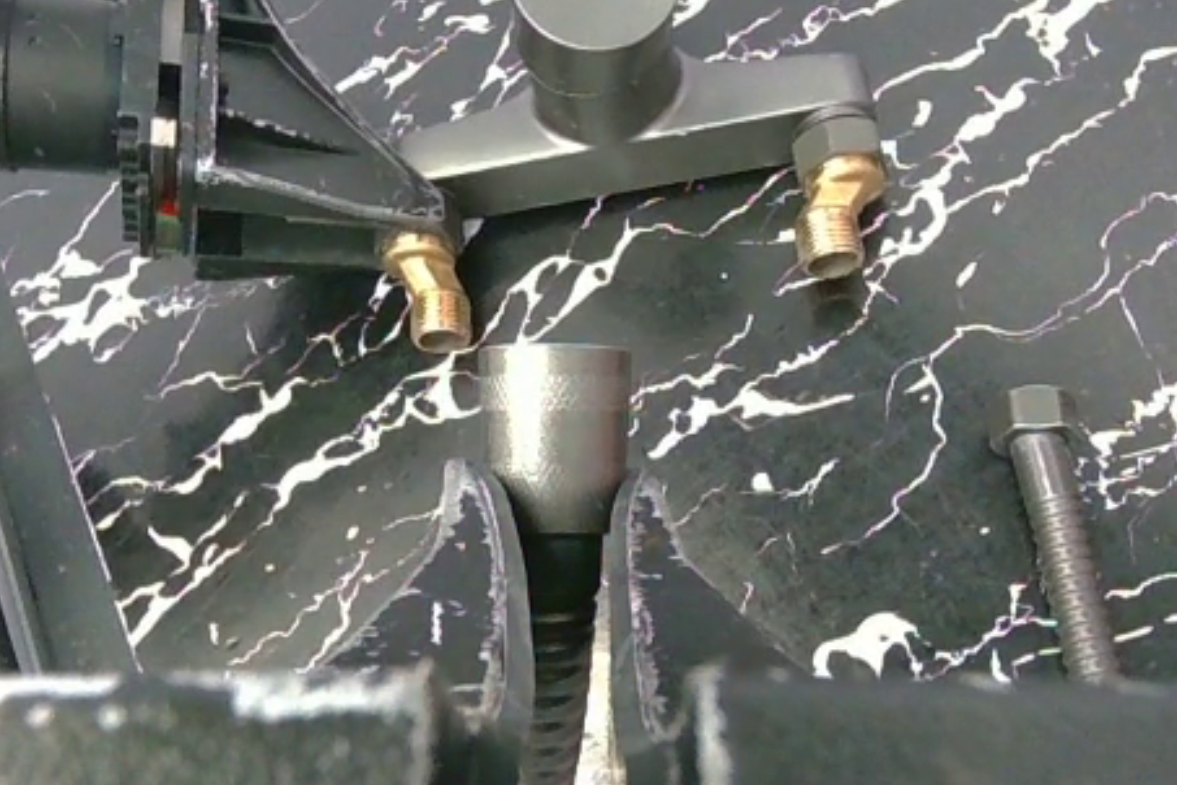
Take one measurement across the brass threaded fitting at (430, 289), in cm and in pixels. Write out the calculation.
Actual size: about 4.3 cm
Opposite edges: (409, 233), (453, 352)
Size in pixels = sqrt((453 - 409)^2 + (352 - 233)^2) = 127 px
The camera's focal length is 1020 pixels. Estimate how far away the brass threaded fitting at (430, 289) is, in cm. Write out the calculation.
Depth = focal length * actual size / size in pixels = 1020 * 4.3 / 127 = 34.5 cm
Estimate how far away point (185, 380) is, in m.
0.381
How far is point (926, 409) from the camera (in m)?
0.305
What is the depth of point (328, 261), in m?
0.361
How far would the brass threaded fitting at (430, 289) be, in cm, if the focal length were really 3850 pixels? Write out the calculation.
Depth = focal length * actual size / size in pixels = 3850 * 4.3 / 127 = 130.4 cm
